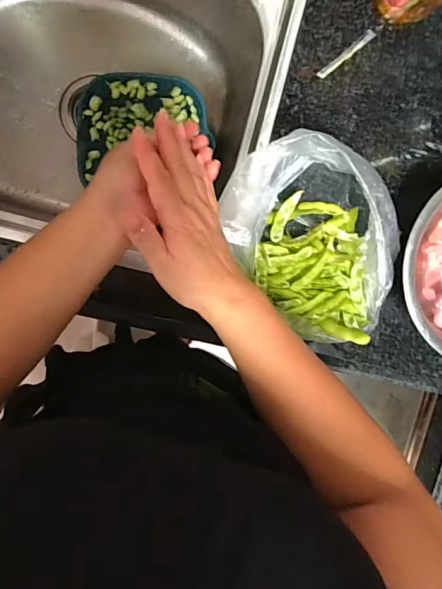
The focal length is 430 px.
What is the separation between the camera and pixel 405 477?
342mm

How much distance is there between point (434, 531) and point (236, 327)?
7.64 inches

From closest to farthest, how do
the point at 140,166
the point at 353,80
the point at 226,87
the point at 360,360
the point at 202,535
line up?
1. the point at 202,535
2. the point at 140,166
3. the point at 353,80
4. the point at 360,360
5. the point at 226,87

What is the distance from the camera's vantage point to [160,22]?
0.625 metres

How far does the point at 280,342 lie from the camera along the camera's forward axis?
0.357 meters

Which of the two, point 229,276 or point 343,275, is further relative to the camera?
point 343,275

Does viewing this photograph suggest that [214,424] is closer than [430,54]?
Yes

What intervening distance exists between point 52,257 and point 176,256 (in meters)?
0.097

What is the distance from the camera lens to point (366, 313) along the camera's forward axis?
514 millimetres

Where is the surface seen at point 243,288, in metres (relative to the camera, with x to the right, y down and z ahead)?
(0.016, -0.006, 0.354)

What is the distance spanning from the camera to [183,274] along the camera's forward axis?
13.39 inches

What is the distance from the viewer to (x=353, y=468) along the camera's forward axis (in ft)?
1.101

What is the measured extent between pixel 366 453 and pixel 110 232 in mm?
261

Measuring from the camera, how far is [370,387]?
825 mm

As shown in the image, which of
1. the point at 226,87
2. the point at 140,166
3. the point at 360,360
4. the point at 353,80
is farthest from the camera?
the point at 226,87

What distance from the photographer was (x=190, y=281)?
342 mm

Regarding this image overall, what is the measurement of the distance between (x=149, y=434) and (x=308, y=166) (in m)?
0.350

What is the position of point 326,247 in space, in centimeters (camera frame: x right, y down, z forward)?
(11.9, -5.6, 50.9)

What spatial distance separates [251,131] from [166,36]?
10.48 inches

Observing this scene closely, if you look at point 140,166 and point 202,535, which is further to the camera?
point 140,166

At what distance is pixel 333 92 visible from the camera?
50.4cm

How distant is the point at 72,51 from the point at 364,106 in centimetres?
42.7

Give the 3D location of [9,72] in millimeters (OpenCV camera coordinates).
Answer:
(-316, -330, 603)
